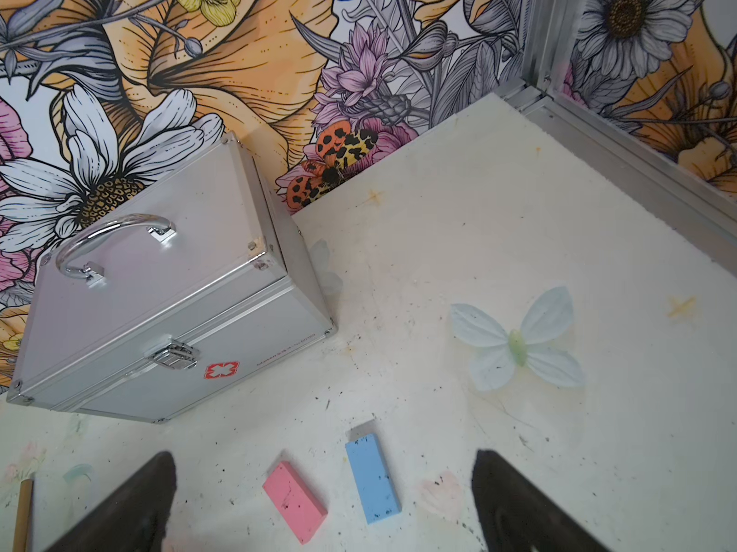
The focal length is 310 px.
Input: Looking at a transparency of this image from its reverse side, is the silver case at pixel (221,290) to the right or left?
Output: right
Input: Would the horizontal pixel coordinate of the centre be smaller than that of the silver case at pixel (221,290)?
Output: no
